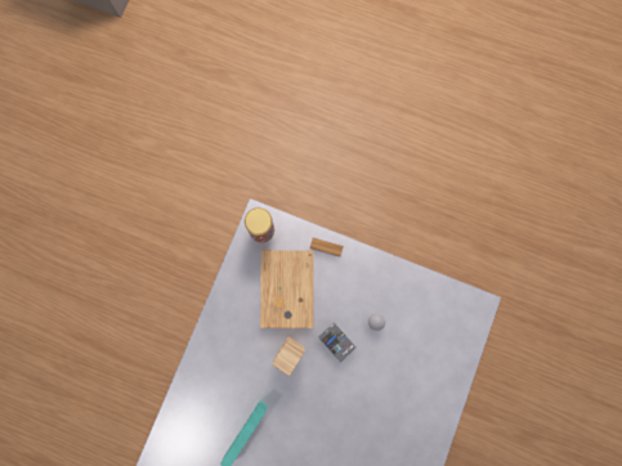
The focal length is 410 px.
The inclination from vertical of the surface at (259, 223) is 90°.
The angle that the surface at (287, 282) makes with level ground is 1°.
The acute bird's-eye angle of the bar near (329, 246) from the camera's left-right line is 16°.
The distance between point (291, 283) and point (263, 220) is 18.3 centimetres.
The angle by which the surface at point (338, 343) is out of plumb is 90°.
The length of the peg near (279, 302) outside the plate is 0.8 centimetres.
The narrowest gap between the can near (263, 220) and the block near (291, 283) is 2.2 centimetres.
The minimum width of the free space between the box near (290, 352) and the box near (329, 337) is 4.3 centimetres.
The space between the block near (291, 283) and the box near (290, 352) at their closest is 2.2 centimetres.
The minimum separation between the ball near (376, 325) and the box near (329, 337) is 5.8 centimetres.
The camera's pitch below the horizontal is 80°.
